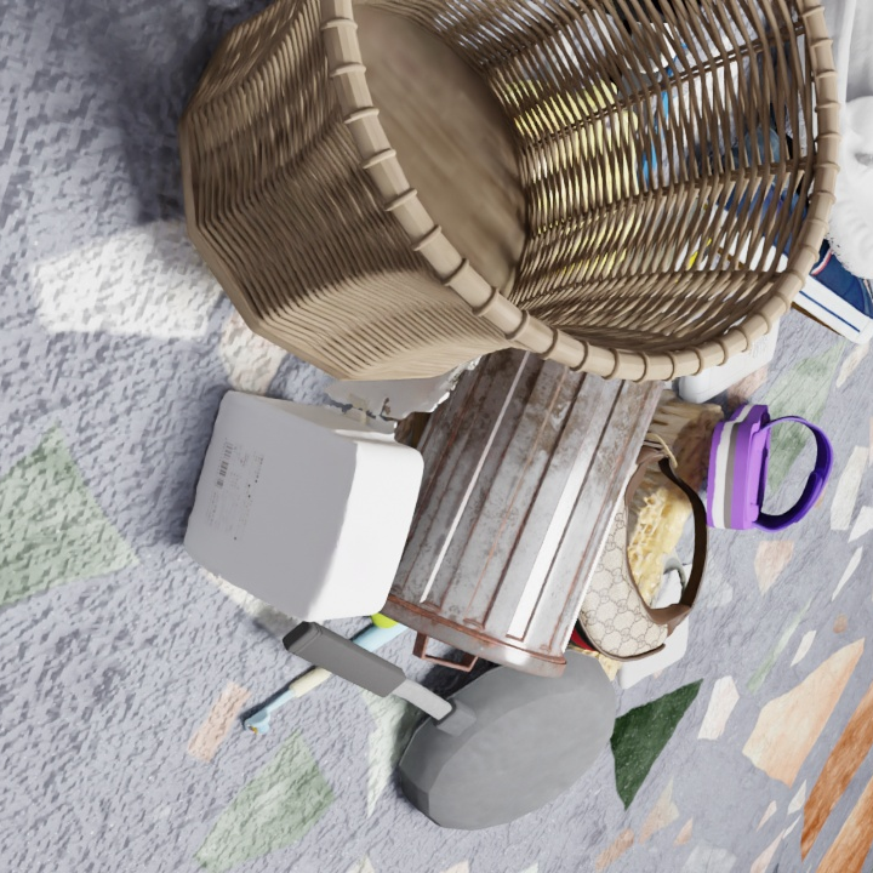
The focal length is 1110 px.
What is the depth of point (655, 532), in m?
0.87
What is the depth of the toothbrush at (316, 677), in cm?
71.7
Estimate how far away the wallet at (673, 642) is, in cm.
102.0
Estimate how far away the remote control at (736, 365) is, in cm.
95.6
